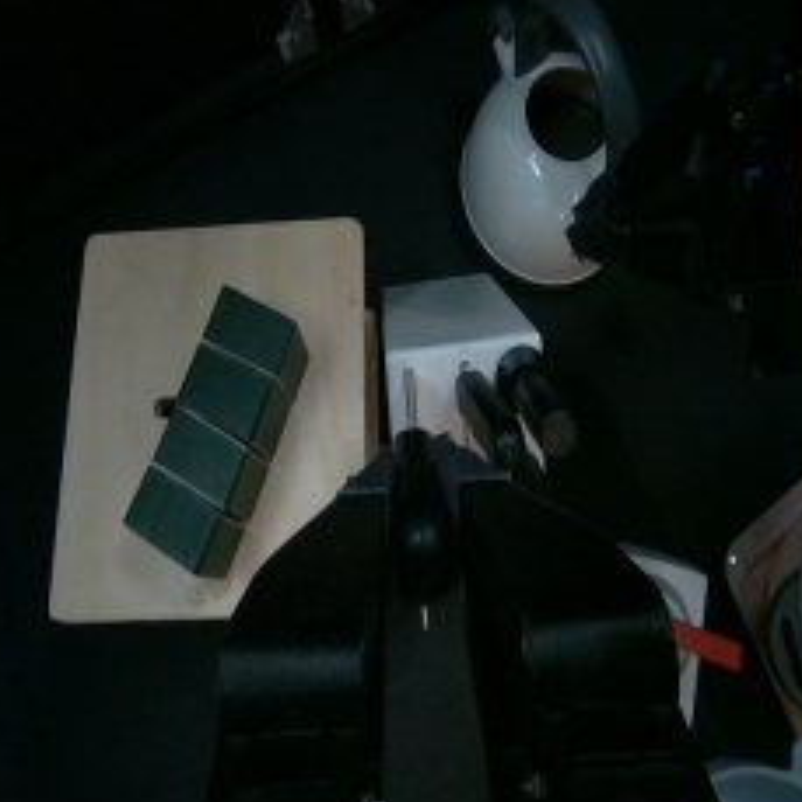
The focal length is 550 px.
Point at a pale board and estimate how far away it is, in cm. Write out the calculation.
Position in the image: (124, 316)
Opposite edges: (68, 420), (362, 420)
Size in the image = 362 - 68 = 294 px
True size: about 14.4 cm
Distance = focal length * true size / size in the image = 550 * 14.4 / 294 = 26.9 cm
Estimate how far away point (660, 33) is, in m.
0.423
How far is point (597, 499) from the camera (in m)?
0.355
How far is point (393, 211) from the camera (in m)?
0.407
